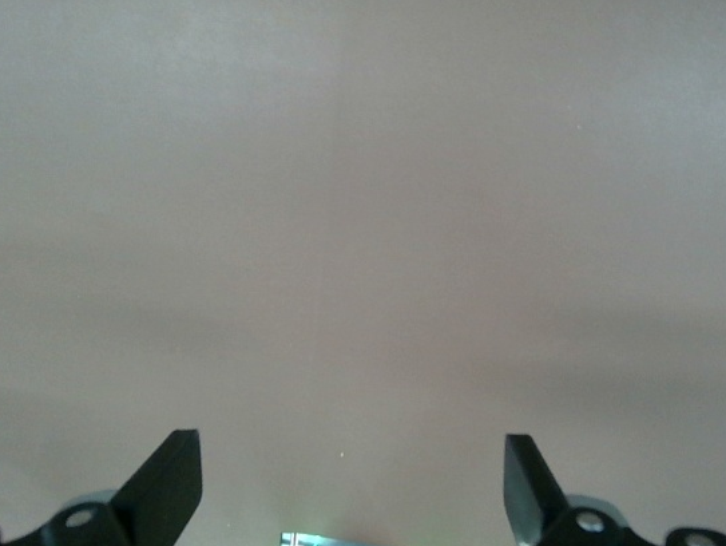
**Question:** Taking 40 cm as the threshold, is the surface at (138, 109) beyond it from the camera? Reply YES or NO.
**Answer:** YES

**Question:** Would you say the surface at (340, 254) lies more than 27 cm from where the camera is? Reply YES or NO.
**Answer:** YES

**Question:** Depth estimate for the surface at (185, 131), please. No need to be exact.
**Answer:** Along the camera's viewing axis, the surface at (185, 131) is 60 cm out.

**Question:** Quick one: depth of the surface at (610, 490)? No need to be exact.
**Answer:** Along the camera's viewing axis, the surface at (610, 490) is 63 cm out.

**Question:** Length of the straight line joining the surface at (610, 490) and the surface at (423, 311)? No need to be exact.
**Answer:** Between the surface at (610, 490) and the surface at (423, 311), the distance is 33 cm.

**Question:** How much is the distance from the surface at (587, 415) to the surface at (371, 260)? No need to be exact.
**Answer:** The real-world distance between the surface at (587, 415) and the surface at (371, 260) is approximately 32 cm.

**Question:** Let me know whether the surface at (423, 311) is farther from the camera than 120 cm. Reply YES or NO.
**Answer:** NO

